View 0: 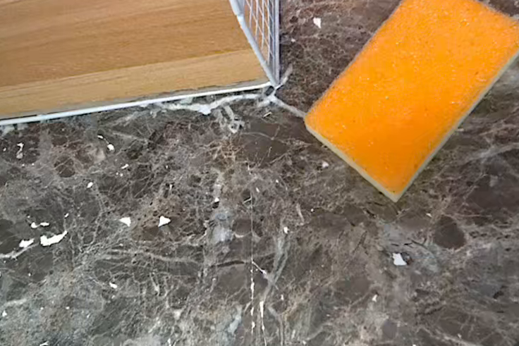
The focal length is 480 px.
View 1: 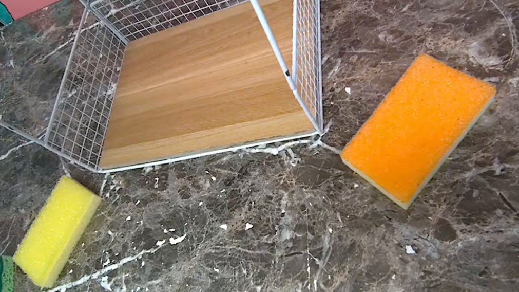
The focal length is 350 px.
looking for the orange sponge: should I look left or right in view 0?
right
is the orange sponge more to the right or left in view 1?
right
